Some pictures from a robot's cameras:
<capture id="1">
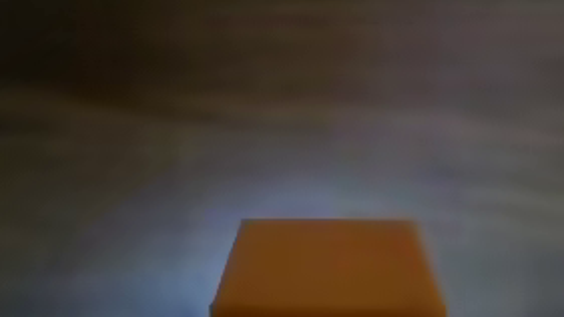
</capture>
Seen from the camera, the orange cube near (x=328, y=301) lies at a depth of 3.0 inches.
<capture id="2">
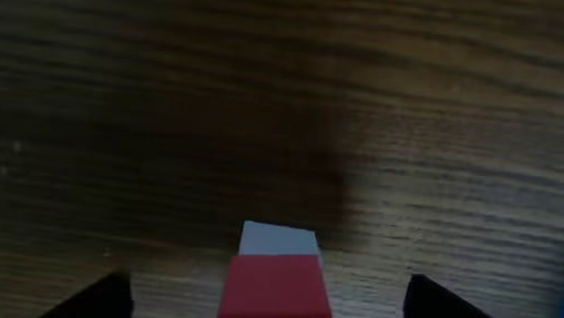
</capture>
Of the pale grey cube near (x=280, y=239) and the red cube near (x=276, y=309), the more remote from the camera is the pale grey cube.
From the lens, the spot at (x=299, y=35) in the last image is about 4.6 inches away.
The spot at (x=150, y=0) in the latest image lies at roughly 4.5 inches from the camera.
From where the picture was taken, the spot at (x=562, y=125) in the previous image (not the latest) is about 9.6 inches away.
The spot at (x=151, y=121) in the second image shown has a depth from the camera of 4.8 inches.
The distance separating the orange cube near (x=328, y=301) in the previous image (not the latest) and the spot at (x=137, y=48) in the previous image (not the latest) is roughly 6.7 inches.
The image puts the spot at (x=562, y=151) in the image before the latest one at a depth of 9.6 inches.
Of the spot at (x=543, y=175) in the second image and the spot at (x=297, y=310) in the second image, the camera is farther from the spot at (x=543, y=175) in the second image.
